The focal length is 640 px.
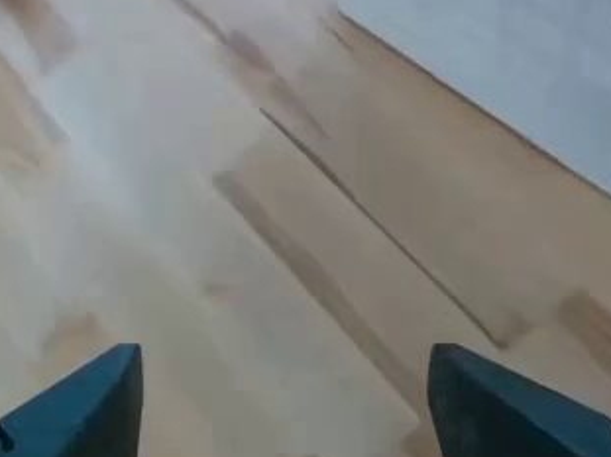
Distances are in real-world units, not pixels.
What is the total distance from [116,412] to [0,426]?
1.8 centimetres

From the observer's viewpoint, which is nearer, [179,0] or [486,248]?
[486,248]

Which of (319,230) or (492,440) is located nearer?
(492,440)

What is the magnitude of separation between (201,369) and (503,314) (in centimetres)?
13.7

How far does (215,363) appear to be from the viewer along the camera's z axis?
11.61 inches

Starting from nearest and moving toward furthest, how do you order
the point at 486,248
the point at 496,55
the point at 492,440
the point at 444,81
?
the point at 492,440, the point at 496,55, the point at 486,248, the point at 444,81

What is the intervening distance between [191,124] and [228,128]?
0.02 m

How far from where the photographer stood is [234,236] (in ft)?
1.04

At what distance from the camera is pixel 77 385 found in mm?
84

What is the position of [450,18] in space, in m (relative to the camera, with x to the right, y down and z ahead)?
(0.057, -0.084, 0.269)

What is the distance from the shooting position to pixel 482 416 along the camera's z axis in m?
0.09

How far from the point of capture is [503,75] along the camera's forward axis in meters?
0.27

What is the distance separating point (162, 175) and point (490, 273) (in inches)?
6.70

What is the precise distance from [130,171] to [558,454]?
300 millimetres

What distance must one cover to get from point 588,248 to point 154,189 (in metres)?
0.21

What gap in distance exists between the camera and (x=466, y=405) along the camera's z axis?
0.09m

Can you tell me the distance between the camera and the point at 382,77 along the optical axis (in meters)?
0.33

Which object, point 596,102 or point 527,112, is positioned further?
point 527,112

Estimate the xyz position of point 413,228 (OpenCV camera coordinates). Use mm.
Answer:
(49, 0, 303)

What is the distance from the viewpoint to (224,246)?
1.035 ft

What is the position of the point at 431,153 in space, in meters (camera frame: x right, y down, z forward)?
(0.058, -0.035, 0.315)

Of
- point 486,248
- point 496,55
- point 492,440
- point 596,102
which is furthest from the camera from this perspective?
point 486,248

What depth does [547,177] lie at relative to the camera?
0.30m
